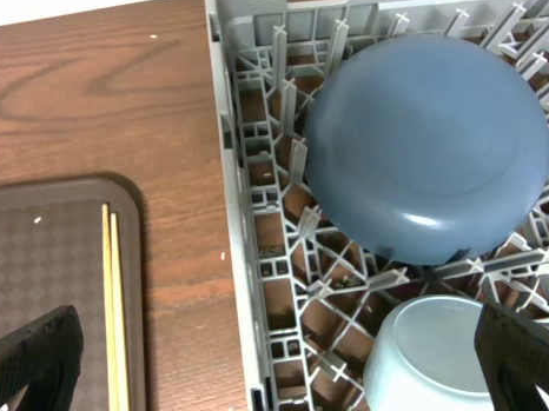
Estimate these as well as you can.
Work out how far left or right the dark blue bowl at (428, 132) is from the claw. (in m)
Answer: 0.106 m right or so.
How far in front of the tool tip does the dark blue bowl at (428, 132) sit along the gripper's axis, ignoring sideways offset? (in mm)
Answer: Approximately 204 mm.
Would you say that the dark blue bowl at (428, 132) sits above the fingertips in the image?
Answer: Yes.
